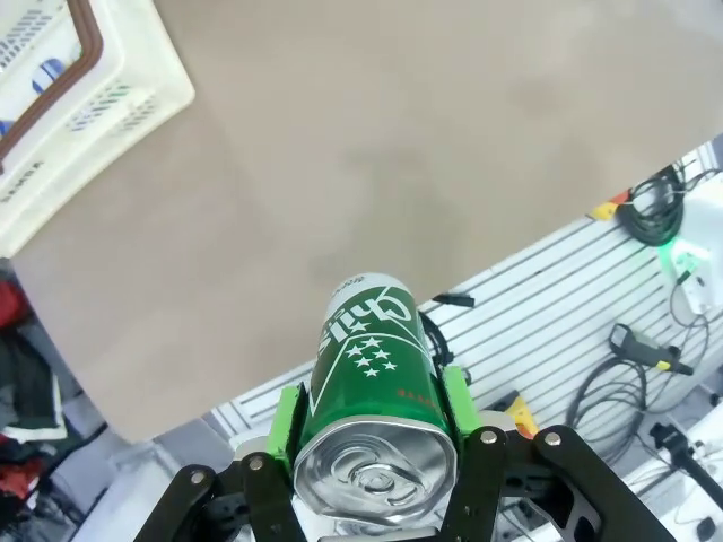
The direct distance between the surface at <357, 55> and the surface at <14, 250> works out to 501 mm.
The z-distance from the camera to the surface at <189, 120> is 408 mm.
The camera sees the surface at <484, 194> at a depth of 458 mm.
